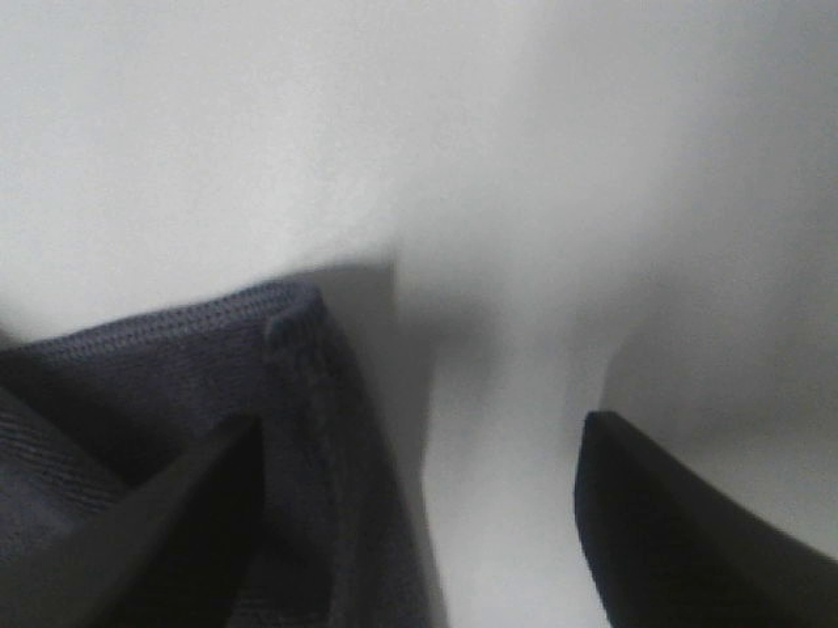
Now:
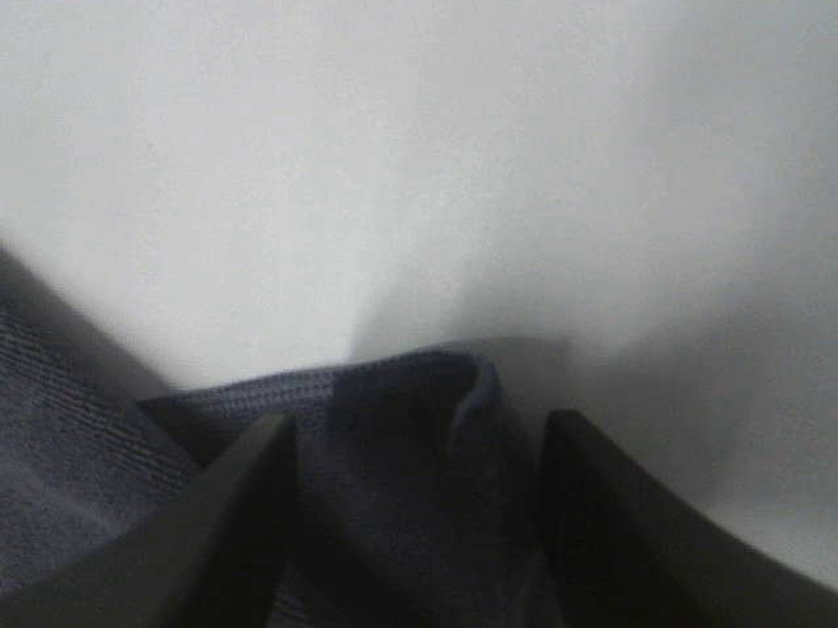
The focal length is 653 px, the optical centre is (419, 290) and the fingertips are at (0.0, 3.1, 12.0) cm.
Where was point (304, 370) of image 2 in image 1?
[148, 313]
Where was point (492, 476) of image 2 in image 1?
[314, 384]
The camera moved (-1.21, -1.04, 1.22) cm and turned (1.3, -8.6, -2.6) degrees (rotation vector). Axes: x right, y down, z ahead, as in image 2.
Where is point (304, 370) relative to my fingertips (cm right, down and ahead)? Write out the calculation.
Same point in image 1: (148, 313)
Lens distortion: small
Without the rotation = (148, 313) rotated by (-1.3, 8.6, 2.6) degrees = (256, 317)
Parallax in y = 317 - 370 = -53 px
Pixels from centre = 317 - 290 = 27 px
Depth = (focal length * move down - pixels from centre * move ahead) / parallax = (653 * (-1.04) - 27 * 1.22) / (-53) = (-679.12 - 32.94) / (-53) = -712.06 / (-53) = 13.4 cm
Right of the camera = (x - centre x) * depth / focal length = (304 - 419) * 13.4 / 653 = -2.4 cm
Down from the camera = (y - centre y) * depth / focal length = (370 - 290) * 13.4 / 653 = 1.6 cm
Offset = (right, down, depth) - fingertips = (-2.4, 1.6, 13.4) - (0.0, 3.1, 12.0) = (-2.4, -1.5, 1.4) cm
Would closing now pinch that exact spot? no
